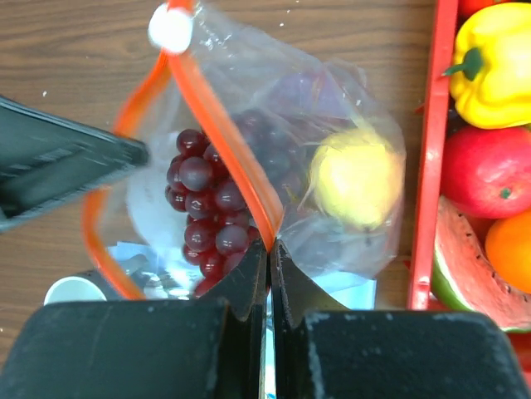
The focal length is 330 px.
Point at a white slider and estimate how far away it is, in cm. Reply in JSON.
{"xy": [170, 27], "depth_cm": 13.0}
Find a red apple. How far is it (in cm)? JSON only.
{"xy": [489, 170], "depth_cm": 24.1}
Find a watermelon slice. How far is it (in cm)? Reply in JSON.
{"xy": [465, 275], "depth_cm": 28.6}
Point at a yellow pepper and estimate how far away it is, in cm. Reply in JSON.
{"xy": [494, 62], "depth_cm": 20.4}
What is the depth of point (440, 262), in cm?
28.1
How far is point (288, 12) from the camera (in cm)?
32.6
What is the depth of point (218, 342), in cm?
3.5
